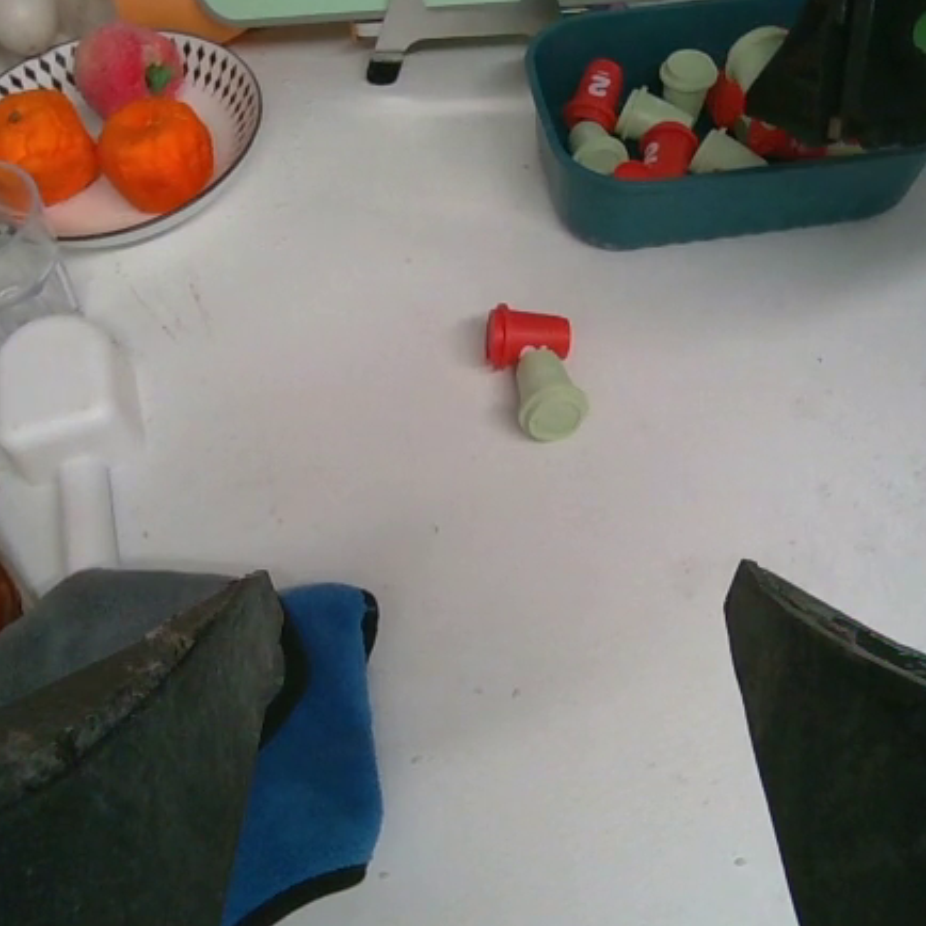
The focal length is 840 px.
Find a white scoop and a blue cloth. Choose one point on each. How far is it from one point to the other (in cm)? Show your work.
White scoop: at (62, 378), depth ~ 43.6 cm
Blue cloth: at (312, 818), depth ~ 32.4 cm
Gap in the image plane ~ 23.5 cm
Depth gap = 43.6 - 32.4 = 11.2 cm
Straight-line distance = sqrt(gap in the image plane**2 + depth gap**2) = sqrt(23.5**2 + 11.2**2) = 26.0 cm
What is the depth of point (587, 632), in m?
0.40
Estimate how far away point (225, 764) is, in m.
0.12
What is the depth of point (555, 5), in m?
0.57
